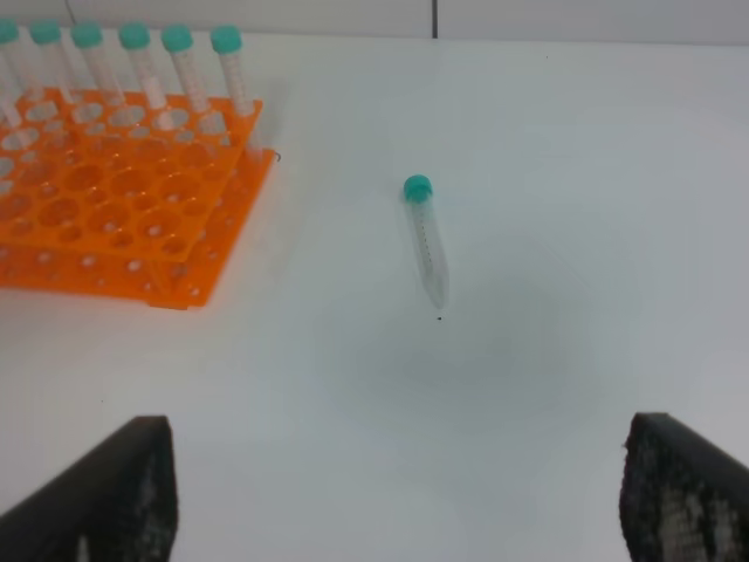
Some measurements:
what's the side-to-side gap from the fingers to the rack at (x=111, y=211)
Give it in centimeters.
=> left 15.7 centimetres
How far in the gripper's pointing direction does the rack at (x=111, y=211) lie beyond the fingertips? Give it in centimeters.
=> roughly 33.2 centimetres
